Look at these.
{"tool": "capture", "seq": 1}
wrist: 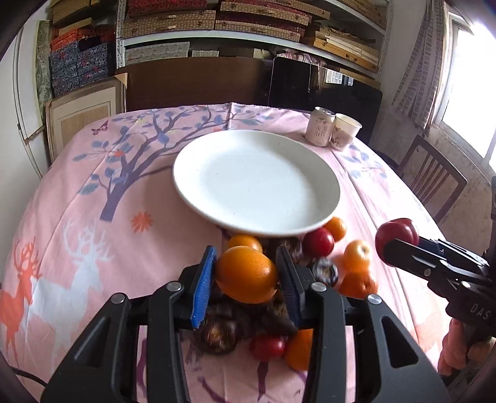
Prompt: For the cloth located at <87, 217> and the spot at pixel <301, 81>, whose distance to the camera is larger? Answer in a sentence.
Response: Out of the cloth located at <87, 217> and the spot at pixel <301, 81>, the one further from the camera is the spot at pixel <301, 81>.

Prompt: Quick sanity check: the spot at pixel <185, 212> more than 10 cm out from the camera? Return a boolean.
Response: True

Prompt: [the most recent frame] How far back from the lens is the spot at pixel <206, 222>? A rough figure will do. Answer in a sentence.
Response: The photo places the spot at pixel <206, 222> at a depth of 24 cm.

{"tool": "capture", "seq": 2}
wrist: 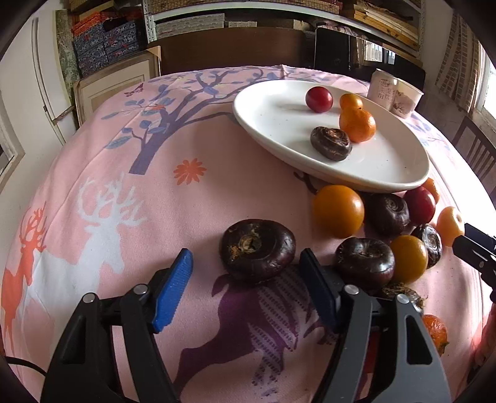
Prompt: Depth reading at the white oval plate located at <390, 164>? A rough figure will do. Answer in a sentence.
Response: From the lens, the white oval plate located at <390, 164> is about 17 cm away.

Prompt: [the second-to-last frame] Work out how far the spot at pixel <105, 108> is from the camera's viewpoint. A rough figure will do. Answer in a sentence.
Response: The distance from the camera to the spot at pixel <105, 108> is 78 cm.

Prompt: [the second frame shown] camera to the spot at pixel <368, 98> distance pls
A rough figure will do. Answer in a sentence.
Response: The distance from the camera to the spot at pixel <368, 98> is 32 cm.

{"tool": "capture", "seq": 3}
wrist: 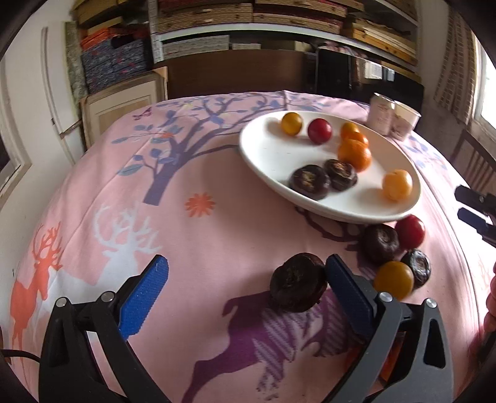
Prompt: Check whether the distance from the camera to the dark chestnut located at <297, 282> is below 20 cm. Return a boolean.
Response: True

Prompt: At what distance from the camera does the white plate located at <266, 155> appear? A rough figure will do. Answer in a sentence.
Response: Relative to the camera, the white plate located at <266, 155> sits at a depth of 24 cm.

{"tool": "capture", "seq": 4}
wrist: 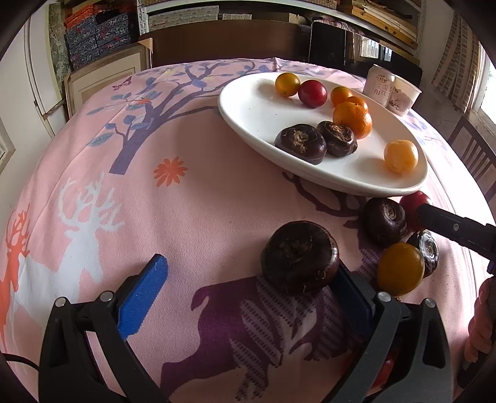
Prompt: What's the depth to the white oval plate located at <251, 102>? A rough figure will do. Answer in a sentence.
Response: Looking through the camera, the white oval plate located at <251, 102> is about 22 cm away.

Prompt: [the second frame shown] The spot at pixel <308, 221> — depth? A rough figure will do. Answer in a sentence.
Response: The distance between the lens and the spot at pixel <308, 221> is 14 cm.

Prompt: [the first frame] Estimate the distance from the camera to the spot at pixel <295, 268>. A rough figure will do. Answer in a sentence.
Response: Measured from the camera, the spot at pixel <295, 268> is 9 cm away.

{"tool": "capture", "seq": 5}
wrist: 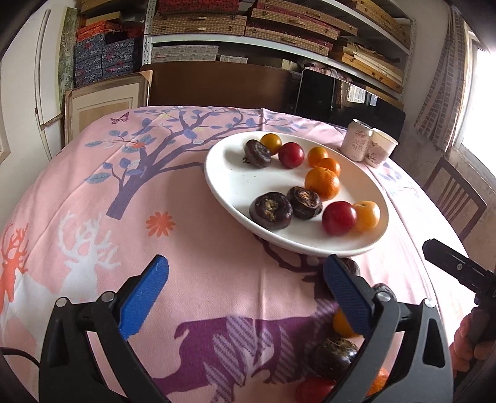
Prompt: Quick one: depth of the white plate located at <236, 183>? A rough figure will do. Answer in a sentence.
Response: The range from the camera to the white plate located at <236, 183> is 24 cm.

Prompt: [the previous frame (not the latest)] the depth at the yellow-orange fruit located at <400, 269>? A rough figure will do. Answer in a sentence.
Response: The yellow-orange fruit located at <400, 269> lies at roughly 8 cm from the camera.

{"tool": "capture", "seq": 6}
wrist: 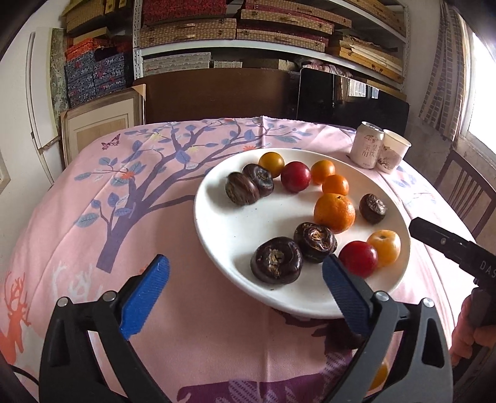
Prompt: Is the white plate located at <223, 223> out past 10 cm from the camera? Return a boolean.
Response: True

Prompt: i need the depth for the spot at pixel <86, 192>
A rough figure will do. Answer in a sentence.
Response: The estimated depth of the spot at pixel <86, 192> from the camera is 23 cm.

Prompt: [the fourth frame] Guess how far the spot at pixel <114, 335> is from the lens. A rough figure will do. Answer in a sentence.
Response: The distance between the camera and the spot at pixel <114, 335> comes out to 4 cm.

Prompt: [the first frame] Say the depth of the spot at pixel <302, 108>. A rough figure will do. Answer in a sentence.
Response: The spot at pixel <302, 108> lies at roughly 108 cm from the camera.

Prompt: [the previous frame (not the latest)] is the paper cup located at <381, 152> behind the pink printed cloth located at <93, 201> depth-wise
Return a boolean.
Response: True

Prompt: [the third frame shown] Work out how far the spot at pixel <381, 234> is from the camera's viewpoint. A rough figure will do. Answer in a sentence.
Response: The spot at pixel <381, 234> has a depth from the camera of 14 cm.

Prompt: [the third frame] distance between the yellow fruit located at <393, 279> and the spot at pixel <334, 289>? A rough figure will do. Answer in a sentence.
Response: The straight-line distance between the yellow fruit located at <393, 279> and the spot at pixel <334, 289> is 6 cm.

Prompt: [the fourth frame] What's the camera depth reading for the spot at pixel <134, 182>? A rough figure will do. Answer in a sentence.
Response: The z-distance from the camera to the spot at pixel <134, 182> is 15 cm.

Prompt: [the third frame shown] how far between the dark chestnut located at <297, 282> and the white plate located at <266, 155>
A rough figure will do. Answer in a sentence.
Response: The distance separating the dark chestnut located at <297, 282> and the white plate located at <266, 155> is roughly 18 cm.

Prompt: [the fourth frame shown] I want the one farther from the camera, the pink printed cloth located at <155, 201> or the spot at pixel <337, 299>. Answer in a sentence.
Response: For the pink printed cloth located at <155, 201> versus the spot at pixel <337, 299>, the deeper object is the pink printed cloth located at <155, 201>.

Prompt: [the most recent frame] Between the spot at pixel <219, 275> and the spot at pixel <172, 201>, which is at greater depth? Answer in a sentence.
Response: As for the spot at pixel <219, 275> and the spot at pixel <172, 201>, the farther away is the spot at pixel <172, 201>.

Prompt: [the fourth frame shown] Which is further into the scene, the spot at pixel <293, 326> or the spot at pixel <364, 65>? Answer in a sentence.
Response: Comparing how far the spot at pixel <293, 326> and the spot at pixel <364, 65> are from the camera, the farther is the spot at pixel <364, 65>.

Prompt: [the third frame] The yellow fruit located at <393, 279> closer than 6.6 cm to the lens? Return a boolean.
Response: False

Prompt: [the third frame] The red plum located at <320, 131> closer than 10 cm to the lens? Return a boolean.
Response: False

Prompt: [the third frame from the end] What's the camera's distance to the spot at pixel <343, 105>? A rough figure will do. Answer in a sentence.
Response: The distance between the camera and the spot at pixel <343, 105> comes out to 17 cm.

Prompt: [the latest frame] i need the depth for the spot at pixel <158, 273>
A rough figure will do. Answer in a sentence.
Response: The spot at pixel <158, 273> appears at a camera distance of 9 cm.

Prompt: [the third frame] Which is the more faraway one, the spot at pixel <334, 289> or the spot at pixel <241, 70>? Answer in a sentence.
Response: Depth comparison of the spot at pixel <334, 289> and the spot at pixel <241, 70>: the farther is the spot at pixel <241, 70>.

